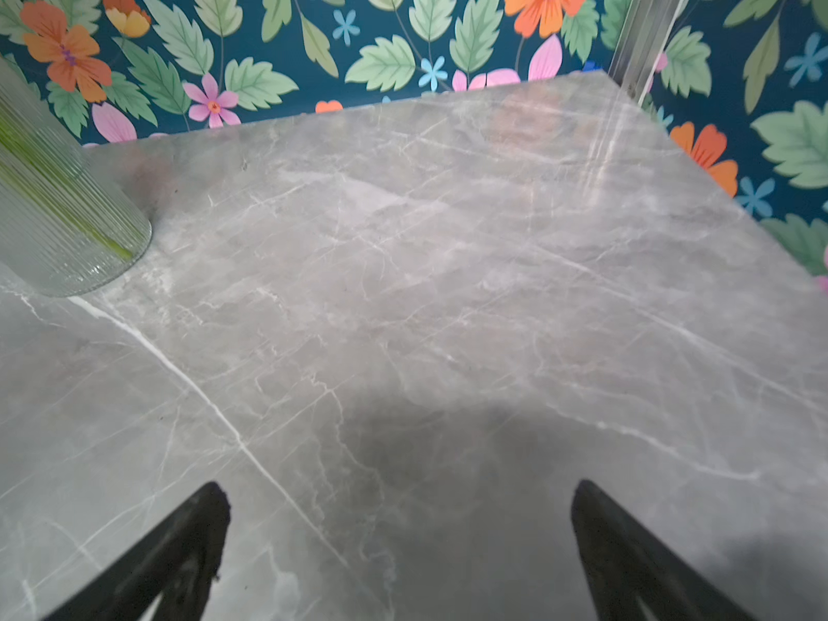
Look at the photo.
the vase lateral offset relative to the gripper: Left by 9 inches
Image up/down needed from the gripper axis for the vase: Up
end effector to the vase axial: 6 inches
